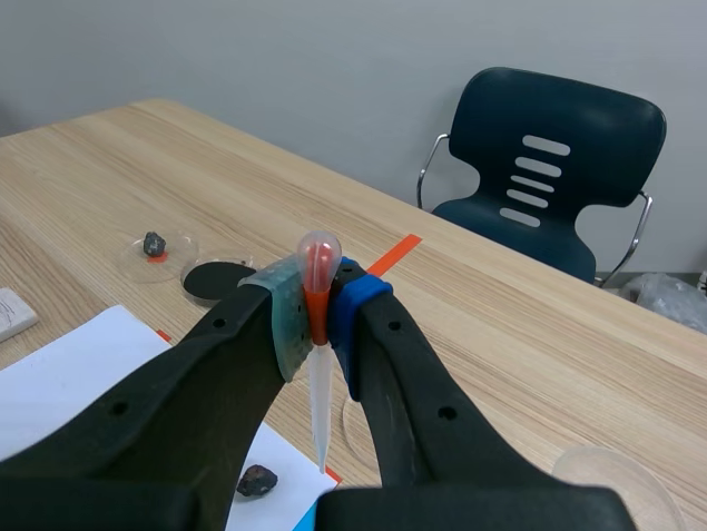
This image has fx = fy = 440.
<question>what depth is point x=596, y=397 at</question>
<answer>40.8 cm</answer>
<question>Is the distance from the camera to point x=226, y=218 greater than the distance to point x=117, y=139? Yes or no?</question>
<answer>No</answer>
<question>How far is point x=311, y=210 from where the picture was taken?</question>
<answer>61.7 cm</answer>
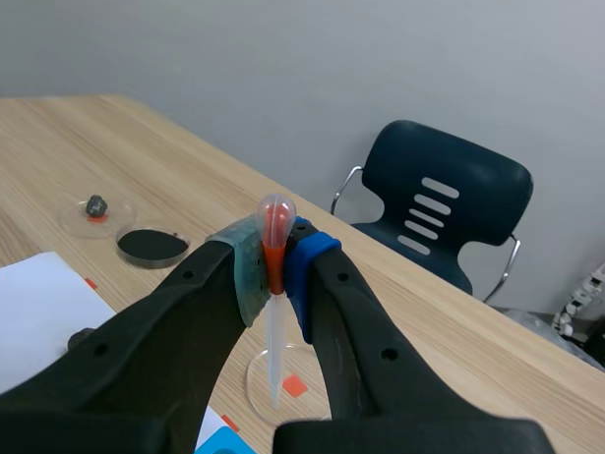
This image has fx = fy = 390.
<question>what depth is point x=140, y=16 at</question>
<answer>100.5 cm</answer>
<question>Is the distance from the camera to point x=295, y=343 greater than the distance to point x=452, y=221? Yes or no?</question>
<answer>No</answer>
<question>How far is point x=553, y=17 from where the picture was taken?</question>
<answer>100.0 cm</answer>
